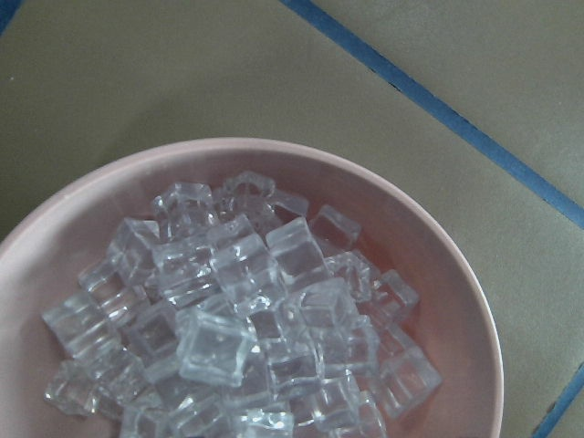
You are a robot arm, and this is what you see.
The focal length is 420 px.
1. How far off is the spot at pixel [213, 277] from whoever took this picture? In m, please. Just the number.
0.177
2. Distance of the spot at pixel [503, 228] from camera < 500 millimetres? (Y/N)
Y
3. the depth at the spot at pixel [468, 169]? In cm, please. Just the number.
25.4
